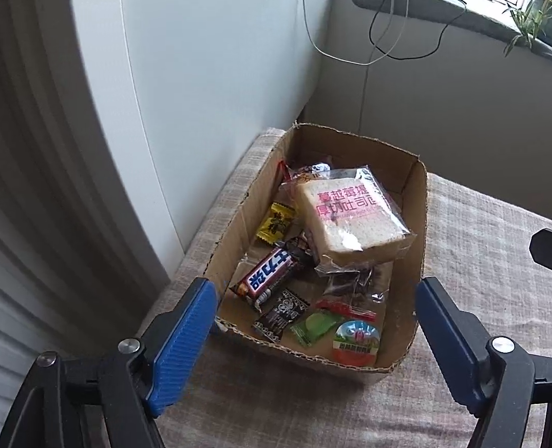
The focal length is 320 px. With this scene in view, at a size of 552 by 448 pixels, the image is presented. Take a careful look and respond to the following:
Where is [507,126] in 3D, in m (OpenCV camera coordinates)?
(0.583, -0.241, 0.619)

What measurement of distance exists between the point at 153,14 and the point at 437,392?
385 mm

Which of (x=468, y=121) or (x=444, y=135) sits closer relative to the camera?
(x=468, y=121)

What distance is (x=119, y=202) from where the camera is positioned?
22.0 cm

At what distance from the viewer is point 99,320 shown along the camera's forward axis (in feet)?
1.32

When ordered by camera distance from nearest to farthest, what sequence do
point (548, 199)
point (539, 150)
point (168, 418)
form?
point (168, 418)
point (539, 150)
point (548, 199)

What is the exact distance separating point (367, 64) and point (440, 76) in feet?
0.59

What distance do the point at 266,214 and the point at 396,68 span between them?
53.6cm

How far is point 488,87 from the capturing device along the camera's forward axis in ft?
1.87

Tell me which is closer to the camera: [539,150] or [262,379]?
[262,379]

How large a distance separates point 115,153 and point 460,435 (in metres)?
0.36

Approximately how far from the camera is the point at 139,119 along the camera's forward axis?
7.63 inches

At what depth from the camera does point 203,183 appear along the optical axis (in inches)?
13.69

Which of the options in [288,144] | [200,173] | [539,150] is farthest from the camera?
[539,150]

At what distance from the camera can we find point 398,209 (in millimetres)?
362

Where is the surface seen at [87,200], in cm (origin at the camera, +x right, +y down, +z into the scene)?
(-17.4, -1.7, 25.3)

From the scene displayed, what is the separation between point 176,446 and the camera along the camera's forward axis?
8.33 inches

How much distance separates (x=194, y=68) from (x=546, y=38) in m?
0.78

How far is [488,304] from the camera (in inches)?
11.61

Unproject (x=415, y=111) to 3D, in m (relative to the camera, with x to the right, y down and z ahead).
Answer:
(0.346, -0.281, 0.700)

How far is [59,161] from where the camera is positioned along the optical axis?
0.24 metres

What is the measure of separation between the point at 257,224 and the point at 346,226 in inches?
4.05

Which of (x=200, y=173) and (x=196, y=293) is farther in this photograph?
(x=200, y=173)
